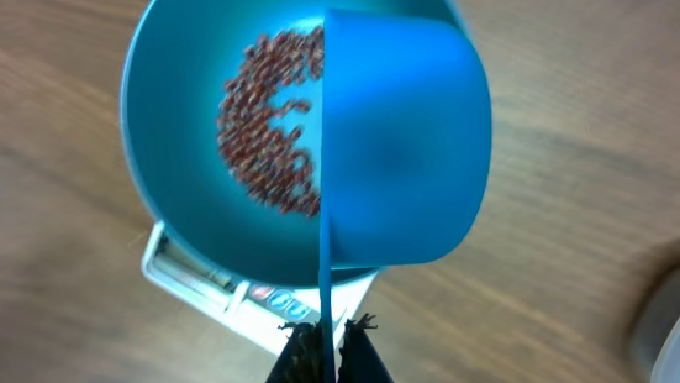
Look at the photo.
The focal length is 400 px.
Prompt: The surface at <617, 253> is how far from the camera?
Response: about 25.6 centimetres

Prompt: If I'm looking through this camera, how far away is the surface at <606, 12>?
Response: about 25.1 centimetres

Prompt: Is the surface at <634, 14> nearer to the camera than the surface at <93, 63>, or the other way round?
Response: the surface at <634, 14>

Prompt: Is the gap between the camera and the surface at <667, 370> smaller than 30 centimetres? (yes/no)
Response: yes

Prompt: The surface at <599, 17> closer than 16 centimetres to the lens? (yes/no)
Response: no

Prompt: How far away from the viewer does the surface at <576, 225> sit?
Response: about 25.9 centimetres

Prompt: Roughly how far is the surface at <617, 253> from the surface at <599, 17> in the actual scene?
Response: about 15.1 centimetres

